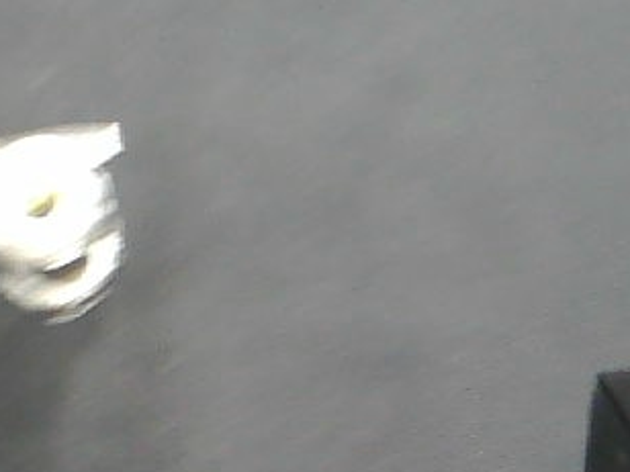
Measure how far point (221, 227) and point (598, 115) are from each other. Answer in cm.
17.7 cm
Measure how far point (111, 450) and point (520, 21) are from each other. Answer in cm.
26.5 cm
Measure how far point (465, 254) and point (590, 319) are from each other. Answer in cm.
5.4 cm
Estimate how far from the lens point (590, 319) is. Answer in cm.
41.8 cm
